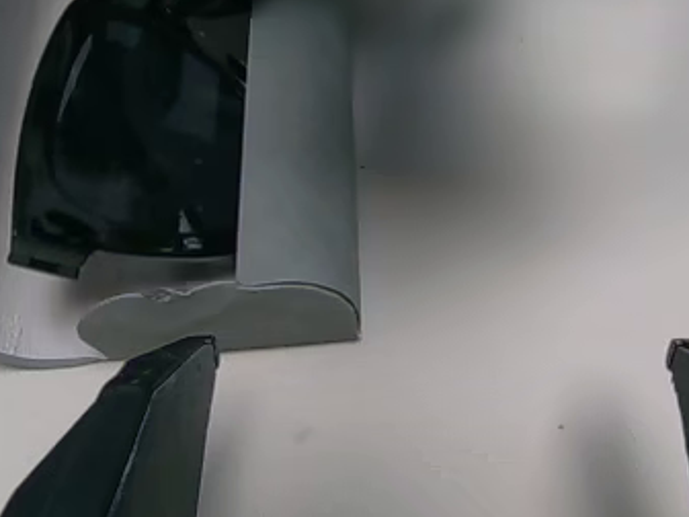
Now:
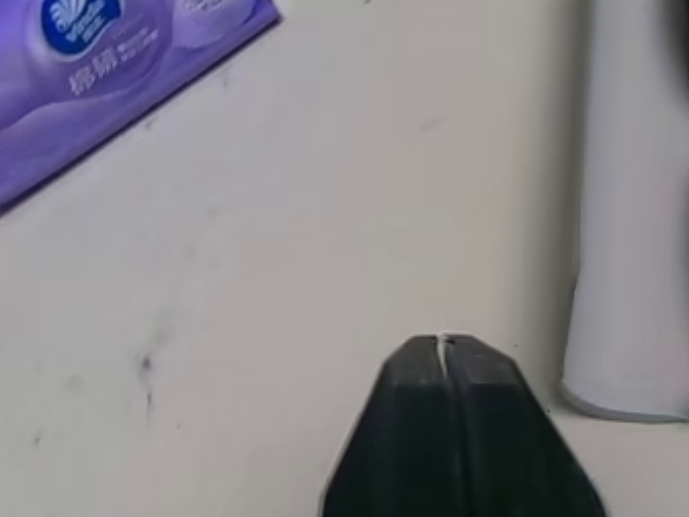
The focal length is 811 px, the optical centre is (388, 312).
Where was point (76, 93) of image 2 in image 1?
out of view
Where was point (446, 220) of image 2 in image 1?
out of view
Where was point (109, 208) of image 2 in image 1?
out of view
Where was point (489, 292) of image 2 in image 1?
out of view
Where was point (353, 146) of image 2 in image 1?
out of view
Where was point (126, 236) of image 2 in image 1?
out of view
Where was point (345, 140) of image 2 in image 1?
out of view
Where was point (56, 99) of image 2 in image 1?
out of view
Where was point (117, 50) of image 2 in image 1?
out of view
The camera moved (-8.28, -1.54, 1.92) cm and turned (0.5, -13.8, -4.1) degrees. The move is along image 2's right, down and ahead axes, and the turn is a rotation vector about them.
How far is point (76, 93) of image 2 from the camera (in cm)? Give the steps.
In image 1: out of view, so can't triangulate
Estimated depth ~ 24.7 cm
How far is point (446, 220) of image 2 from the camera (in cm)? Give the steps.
In image 1: out of view, so can't triangulate
Estimated depth ~ 21.2 cm
